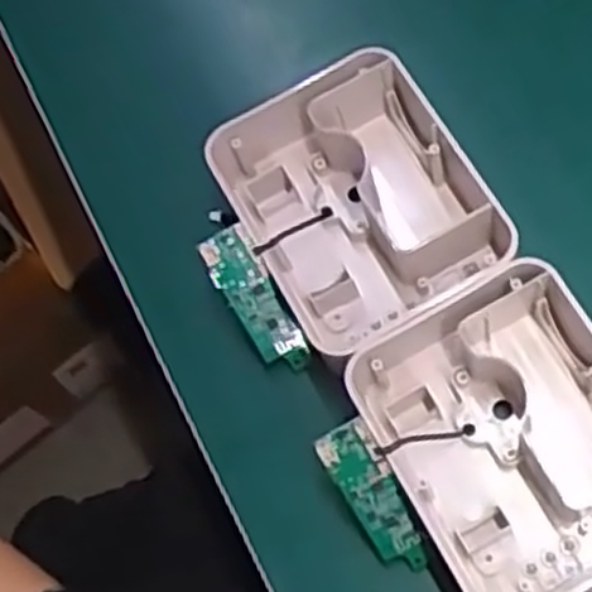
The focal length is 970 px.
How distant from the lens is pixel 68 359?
114.4 centimetres

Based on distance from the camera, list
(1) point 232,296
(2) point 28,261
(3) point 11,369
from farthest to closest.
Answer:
(3) point 11,369
(2) point 28,261
(1) point 232,296

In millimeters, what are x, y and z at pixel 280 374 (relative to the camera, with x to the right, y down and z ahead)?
(-7, 36, 453)

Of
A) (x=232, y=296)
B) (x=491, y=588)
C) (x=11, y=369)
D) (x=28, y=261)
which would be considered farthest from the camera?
(x=11, y=369)

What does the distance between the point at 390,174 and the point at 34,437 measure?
0.823 meters

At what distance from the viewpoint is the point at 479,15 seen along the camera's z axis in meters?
0.999

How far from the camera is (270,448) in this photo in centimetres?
46.0

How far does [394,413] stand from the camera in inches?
16.29

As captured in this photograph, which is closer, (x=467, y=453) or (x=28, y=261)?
(x=467, y=453)

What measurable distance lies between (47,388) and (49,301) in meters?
0.145

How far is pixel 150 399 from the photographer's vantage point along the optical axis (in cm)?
125.2

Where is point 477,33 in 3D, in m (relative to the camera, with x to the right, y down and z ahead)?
(0.194, -0.279, 1.038)

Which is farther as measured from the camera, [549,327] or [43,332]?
[43,332]

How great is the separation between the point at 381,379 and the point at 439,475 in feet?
0.160

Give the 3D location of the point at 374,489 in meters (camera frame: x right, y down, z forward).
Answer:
(0.032, 0.078, 0.389)

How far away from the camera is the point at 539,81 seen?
1056 millimetres

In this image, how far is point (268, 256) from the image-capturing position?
1.404 feet

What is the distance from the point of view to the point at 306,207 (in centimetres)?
47.4

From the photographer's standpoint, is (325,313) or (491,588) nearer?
(491,588)

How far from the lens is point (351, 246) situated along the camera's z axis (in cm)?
46.5

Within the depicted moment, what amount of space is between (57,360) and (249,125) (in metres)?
0.712

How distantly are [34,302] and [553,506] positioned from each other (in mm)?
763

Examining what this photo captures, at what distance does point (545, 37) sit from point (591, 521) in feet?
2.310
